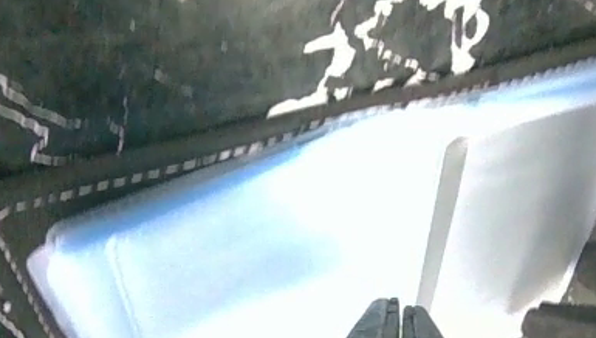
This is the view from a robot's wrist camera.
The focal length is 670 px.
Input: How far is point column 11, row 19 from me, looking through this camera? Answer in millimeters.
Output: 103 mm
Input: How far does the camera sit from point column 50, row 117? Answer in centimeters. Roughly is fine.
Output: 11 cm
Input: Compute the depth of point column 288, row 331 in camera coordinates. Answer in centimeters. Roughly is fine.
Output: 17 cm
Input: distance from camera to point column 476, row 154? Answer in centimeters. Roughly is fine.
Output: 15 cm
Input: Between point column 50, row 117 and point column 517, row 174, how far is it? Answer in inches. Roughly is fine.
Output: 4 in
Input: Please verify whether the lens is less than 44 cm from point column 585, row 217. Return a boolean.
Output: true
